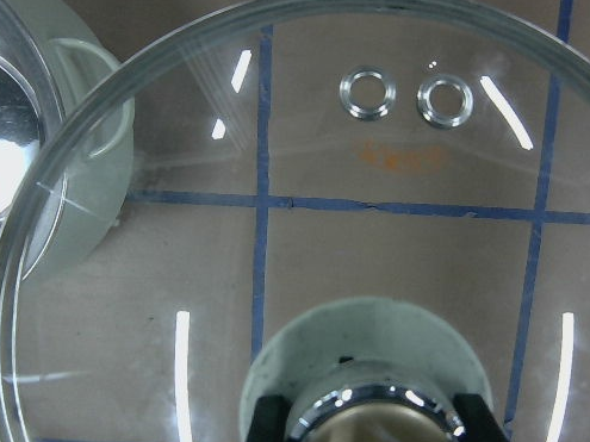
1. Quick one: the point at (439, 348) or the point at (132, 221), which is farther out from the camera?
point at (132, 221)
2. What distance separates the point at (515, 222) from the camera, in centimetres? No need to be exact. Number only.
46
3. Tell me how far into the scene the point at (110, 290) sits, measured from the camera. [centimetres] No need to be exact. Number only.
50
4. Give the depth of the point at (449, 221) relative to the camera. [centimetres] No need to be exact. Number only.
47
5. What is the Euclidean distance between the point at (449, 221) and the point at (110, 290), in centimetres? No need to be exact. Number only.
30
